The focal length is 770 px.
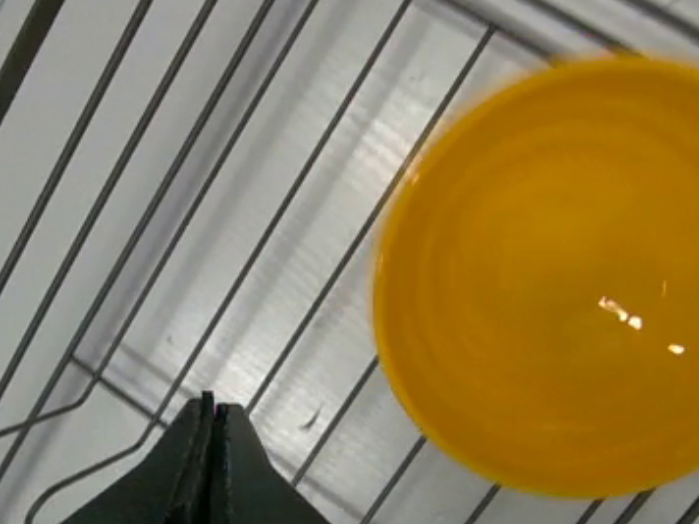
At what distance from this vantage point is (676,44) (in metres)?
0.293

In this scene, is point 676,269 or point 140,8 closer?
point 676,269

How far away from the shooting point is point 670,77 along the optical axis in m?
0.197

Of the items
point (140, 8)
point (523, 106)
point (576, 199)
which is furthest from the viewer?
point (140, 8)

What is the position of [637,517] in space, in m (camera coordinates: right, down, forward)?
(0.107, 0.096, 0.295)

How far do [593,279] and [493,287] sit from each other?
28 millimetres

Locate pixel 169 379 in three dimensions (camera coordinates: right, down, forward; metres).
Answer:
(-0.078, 0.051, 0.324)

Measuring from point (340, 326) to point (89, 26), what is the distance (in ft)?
0.555

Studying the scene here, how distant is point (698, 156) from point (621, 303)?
4.5 centimetres

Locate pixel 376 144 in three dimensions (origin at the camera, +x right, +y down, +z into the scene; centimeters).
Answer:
(1.0, -4.6, 31.0)

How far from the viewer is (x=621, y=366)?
0.761 feet

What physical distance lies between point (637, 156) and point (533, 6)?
10.2 cm

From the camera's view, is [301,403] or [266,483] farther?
[301,403]

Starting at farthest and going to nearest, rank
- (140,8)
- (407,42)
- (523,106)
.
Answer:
(407,42)
(140,8)
(523,106)

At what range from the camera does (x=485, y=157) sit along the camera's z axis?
22.4 cm

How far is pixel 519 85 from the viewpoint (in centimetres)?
20.2

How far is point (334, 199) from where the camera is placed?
312 mm

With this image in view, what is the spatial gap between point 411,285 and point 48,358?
18.9 centimetres

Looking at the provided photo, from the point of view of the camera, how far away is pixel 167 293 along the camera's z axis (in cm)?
32.4

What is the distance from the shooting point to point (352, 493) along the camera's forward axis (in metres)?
0.311

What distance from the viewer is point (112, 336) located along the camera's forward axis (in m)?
0.329

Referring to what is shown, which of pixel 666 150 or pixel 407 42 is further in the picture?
pixel 407 42

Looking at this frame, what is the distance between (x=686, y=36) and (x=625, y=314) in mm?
118
